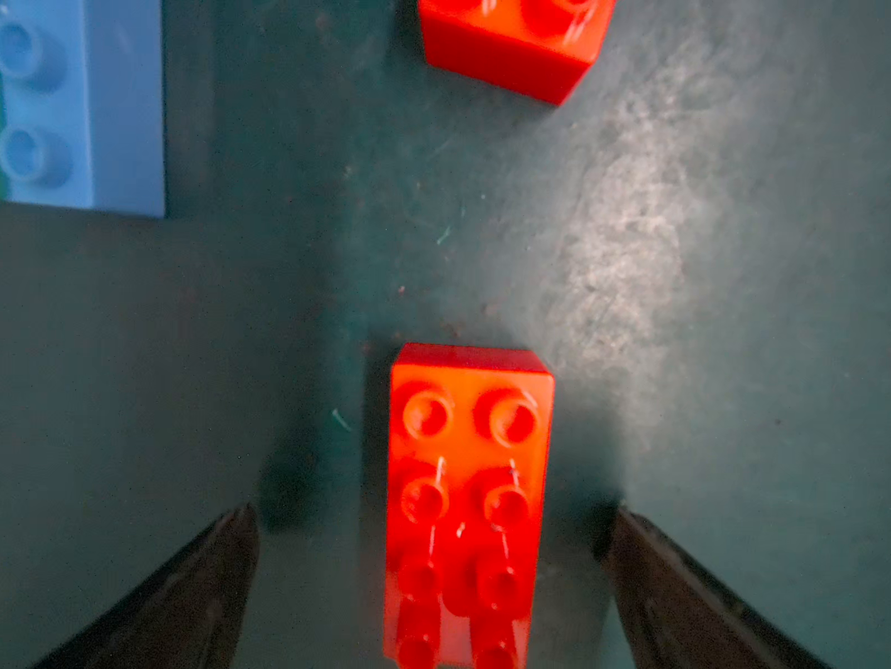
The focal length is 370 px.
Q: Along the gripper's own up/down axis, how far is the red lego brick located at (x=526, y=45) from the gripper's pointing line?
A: Up by 9.9 cm.
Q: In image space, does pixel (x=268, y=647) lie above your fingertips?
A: No.
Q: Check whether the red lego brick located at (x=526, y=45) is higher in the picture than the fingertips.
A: Yes.
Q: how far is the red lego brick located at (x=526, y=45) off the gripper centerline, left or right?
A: Right by 1.6 cm.
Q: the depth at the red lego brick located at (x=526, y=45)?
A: About 6.5 cm.
